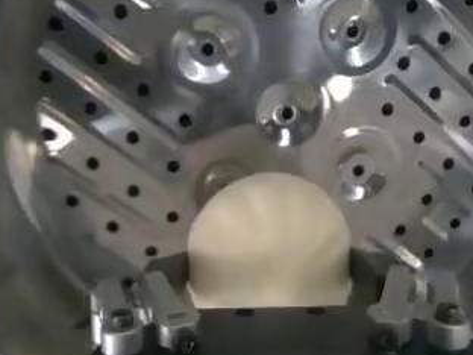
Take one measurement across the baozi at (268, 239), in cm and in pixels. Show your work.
Actual size: about 7.4 cm
Endpoints: (188, 239), (350, 239)
Apparent size = 350 - 188 = 162 px
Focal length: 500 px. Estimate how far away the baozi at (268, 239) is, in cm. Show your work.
Depth = focal length * actual size / apparent size = 500 * 7.4 / 162 = 22.8 cm
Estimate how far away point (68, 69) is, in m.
0.231
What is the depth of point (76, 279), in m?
0.253
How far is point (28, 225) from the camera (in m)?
0.237
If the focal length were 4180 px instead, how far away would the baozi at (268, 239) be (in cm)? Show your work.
Depth = focal length * actual size / apparent size = 4180 * 7.4 / 162 = 190.9 cm
